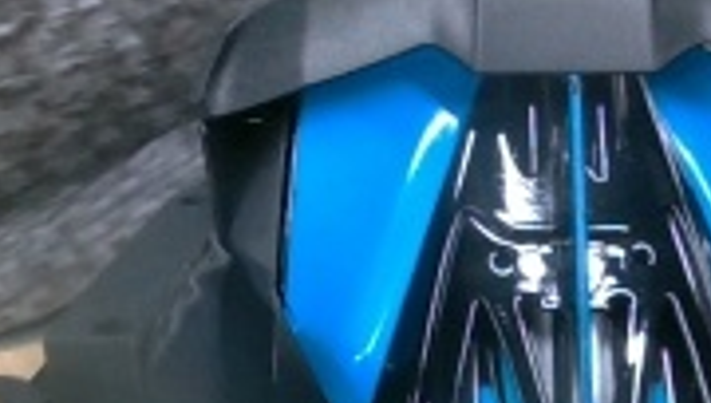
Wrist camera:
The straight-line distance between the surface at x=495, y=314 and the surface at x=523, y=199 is 11 millimetres.
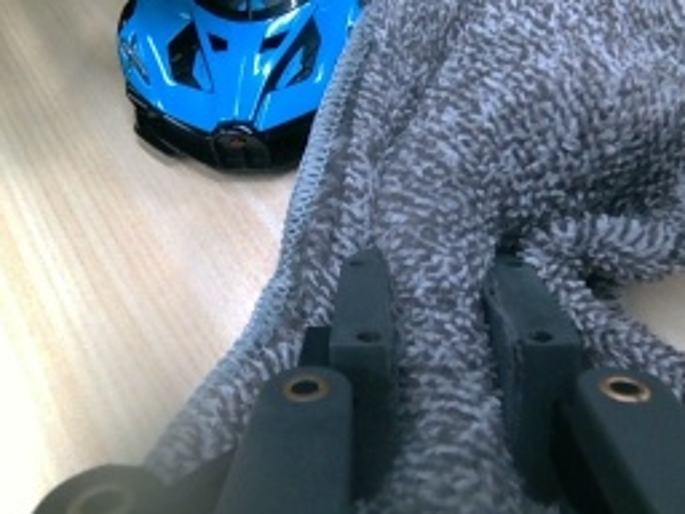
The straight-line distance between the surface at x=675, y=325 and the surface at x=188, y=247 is 112 millimetres.
